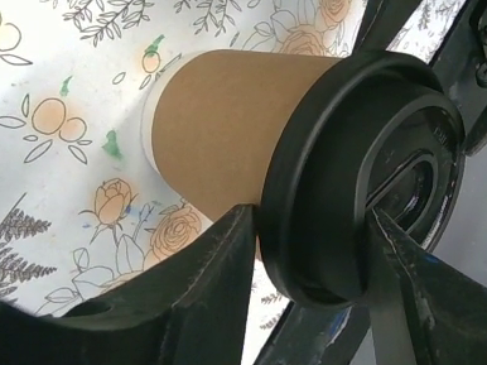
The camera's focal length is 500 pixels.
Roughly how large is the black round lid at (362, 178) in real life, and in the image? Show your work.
Actual size: about 8.0 cm
Opposite edges: (326, 306), (398, 54)
Apparent size = sqrt((398 - 326)^2 + (306 - 54)^2) = 262 px
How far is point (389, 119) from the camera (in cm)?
13.5
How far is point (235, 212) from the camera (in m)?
0.133
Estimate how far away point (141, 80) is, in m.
0.193
